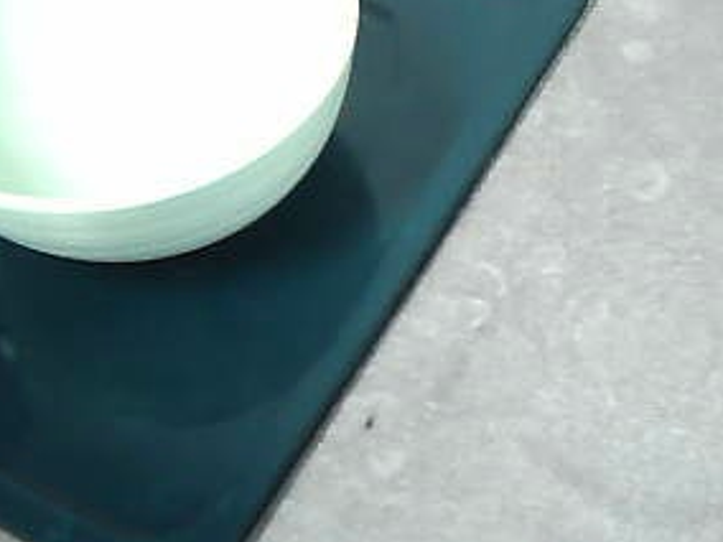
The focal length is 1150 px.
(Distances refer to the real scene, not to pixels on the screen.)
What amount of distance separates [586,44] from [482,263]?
96 mm

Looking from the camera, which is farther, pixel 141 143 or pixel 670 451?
pixel 141 143

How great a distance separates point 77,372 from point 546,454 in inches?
5.18

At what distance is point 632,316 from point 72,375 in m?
0.158

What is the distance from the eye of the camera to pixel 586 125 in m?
0.367

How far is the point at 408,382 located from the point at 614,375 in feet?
0.188

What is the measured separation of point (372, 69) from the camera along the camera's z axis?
383 mm

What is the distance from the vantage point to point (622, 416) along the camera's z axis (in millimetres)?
307

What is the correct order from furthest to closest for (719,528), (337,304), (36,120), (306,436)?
(36,120) > (337,304) > (306,436) > (719,528)

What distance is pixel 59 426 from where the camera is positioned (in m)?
0.315

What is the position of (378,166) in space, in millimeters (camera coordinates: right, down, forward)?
(5, -32, 359)

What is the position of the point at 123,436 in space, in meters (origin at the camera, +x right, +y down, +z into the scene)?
(-0.064, 0.045, 0.312)

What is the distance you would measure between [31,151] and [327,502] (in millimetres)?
141

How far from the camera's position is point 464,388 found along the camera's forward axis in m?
0.316

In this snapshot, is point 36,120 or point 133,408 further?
point 36,120

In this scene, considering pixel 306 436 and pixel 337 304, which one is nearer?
pixel 306 436

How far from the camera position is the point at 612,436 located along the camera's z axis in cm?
30.4

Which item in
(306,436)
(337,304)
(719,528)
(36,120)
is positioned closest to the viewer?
(719,528)

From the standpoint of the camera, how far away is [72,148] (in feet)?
1.176

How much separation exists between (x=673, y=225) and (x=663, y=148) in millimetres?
30

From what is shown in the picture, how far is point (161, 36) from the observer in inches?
14.56

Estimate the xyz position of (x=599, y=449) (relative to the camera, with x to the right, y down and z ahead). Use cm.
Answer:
(6.3, 4.8, 30.2)

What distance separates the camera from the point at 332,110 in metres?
0.311
